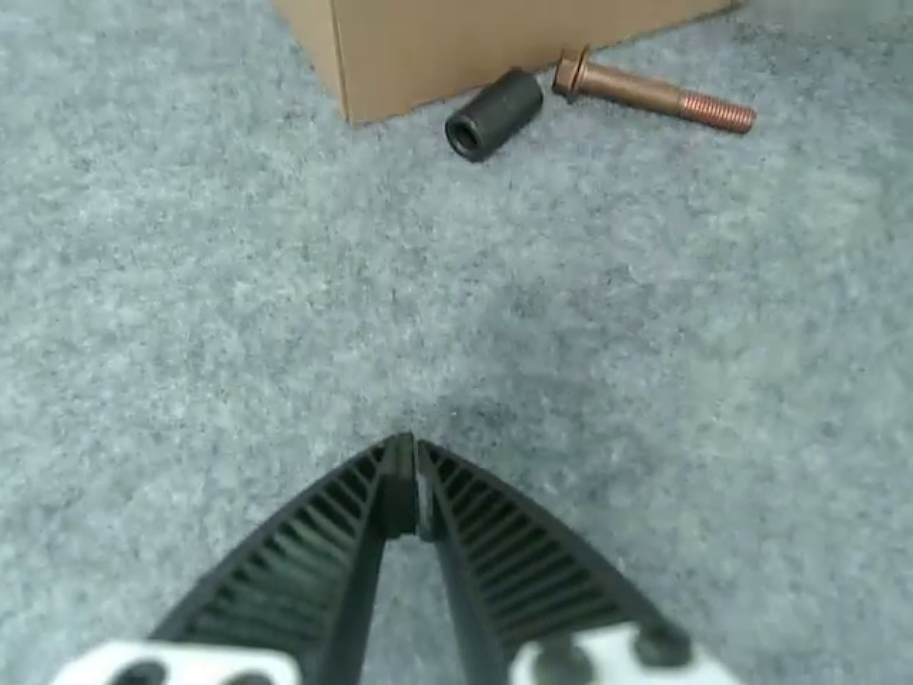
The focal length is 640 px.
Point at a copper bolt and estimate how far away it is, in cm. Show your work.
Position in the image: (578, 74)
Edge pixels: (557, 70), (743, 105)
Size in pixels = √((743 - 557)² + (105 - 70)²) = 189 px
Actual size ≈ 7.0 cm
Depth = focal length · actual size / size in pixels = 640 · 7.0 / 189 = 23.7 cm
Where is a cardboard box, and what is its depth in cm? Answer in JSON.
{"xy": [388, 56], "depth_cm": 21.4}
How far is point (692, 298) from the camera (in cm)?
20.7
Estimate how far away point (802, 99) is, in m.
0.252
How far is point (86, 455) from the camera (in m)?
0.174
